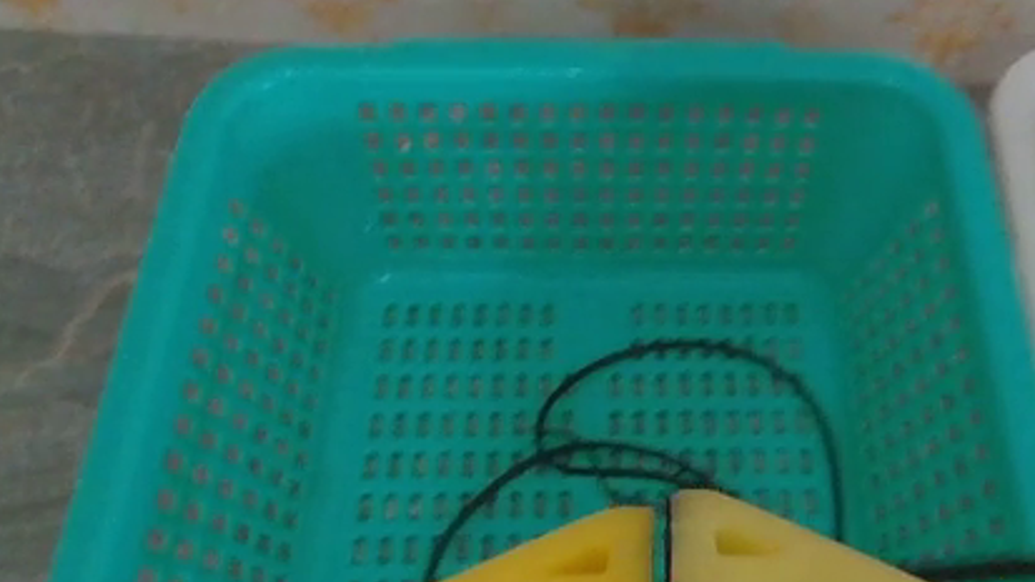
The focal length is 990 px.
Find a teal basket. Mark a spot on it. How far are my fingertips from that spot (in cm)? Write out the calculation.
Where the fingertips would meet: pixel (679, 545), depth ≈ 9.4 cm
Teal basket: pixel (409, 234), depth ≈ 39.0 cm
Forward = object depth - fingertip depth = 39.0 - 9.4 = 29.6 cm
Right of the fingertips ≈ -10.3 cm
Down from the fingertips ≈ -1.3 cm
Total distance = sqrt(forward^2 + right^2 + down^2) = sqrt(29.6^2 + (-10.3)^2 + (-1.3)^2) = 31.4 cm
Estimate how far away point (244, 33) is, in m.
0.468
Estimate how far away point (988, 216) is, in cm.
31.4
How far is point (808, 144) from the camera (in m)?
0.362
